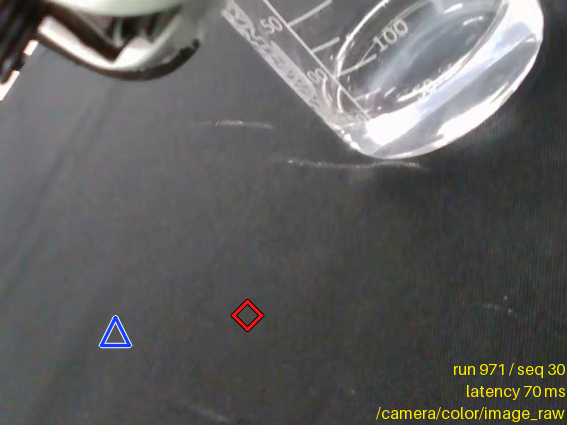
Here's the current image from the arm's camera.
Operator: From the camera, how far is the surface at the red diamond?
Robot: About 18.8 cm.
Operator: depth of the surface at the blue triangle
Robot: Depth: 23.2 cm.
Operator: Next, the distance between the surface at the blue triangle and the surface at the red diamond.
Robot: Around 6.8 cm.
